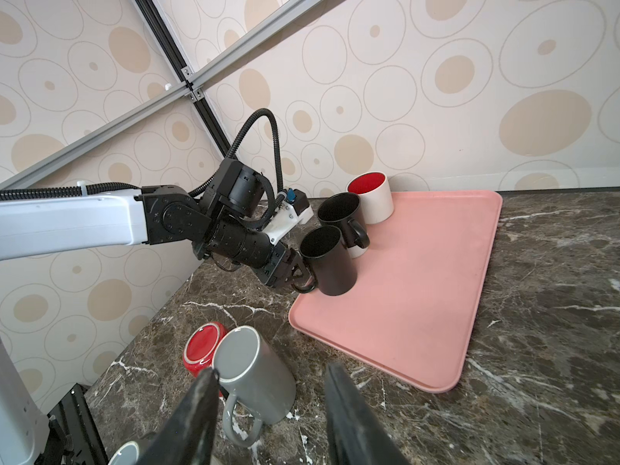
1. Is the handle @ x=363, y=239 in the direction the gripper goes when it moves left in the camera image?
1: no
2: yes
1
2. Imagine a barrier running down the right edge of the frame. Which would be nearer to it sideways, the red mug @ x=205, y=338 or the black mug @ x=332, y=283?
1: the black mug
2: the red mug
1
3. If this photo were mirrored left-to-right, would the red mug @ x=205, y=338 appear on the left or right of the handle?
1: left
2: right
2
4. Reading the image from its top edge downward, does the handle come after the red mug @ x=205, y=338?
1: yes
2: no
2
